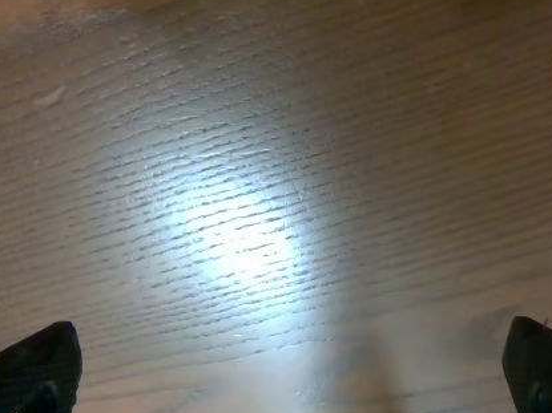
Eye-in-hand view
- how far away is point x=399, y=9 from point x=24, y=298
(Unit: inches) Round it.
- 8 inches
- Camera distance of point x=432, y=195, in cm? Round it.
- 18 centimeters
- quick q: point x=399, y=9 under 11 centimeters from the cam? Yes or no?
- no
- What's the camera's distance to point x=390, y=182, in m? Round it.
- 0.18 meters
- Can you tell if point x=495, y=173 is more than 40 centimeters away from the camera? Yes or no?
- no
